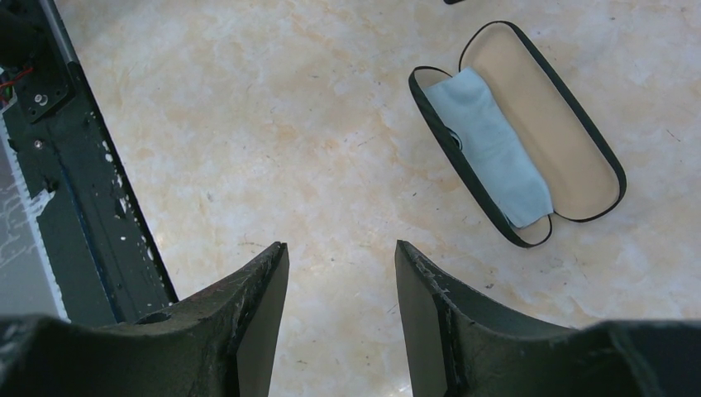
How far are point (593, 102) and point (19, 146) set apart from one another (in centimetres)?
61.1

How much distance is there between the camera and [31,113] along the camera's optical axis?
42.5 centimetres

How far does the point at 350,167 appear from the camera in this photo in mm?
325

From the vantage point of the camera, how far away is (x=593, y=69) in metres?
0.28

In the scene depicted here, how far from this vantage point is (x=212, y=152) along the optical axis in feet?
1.20

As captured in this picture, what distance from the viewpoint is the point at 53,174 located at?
0.41m

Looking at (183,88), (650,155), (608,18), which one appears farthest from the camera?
(183,88)

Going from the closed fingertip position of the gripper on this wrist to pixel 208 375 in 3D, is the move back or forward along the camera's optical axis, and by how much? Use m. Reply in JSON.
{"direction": "back", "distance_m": 0.085}

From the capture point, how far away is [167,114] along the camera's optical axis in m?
0.39

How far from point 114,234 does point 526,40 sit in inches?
16.82

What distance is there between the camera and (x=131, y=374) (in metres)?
0.05

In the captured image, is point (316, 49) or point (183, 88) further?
point (183, 88)

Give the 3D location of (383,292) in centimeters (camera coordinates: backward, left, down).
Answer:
(-30.2, -2.8, 7.7)

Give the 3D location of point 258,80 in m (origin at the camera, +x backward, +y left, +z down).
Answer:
(-0.364, 0.094, -0.123)

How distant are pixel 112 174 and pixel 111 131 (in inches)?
2.07

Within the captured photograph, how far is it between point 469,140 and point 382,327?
17.0cm

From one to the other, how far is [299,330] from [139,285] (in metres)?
0.18

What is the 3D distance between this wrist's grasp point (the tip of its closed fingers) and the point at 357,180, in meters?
0.18

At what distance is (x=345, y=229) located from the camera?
0.32 metres

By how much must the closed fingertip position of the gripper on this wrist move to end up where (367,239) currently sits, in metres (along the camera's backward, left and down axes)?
(-0.163, -0.018, 0.013)

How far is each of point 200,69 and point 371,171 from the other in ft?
0.74

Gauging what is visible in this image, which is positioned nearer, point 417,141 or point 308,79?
point 417,141

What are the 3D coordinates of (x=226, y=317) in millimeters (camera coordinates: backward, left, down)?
(-76, 26, 25)

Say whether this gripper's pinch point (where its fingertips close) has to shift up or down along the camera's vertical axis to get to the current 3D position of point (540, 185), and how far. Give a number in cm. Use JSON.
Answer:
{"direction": "up", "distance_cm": 3.2}

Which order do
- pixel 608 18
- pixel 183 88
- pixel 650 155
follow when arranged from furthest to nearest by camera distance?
pixel 183 88, pixel 608 18, pixel 650 155

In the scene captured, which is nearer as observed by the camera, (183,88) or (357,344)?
(357,344)

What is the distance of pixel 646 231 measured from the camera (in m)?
0.26
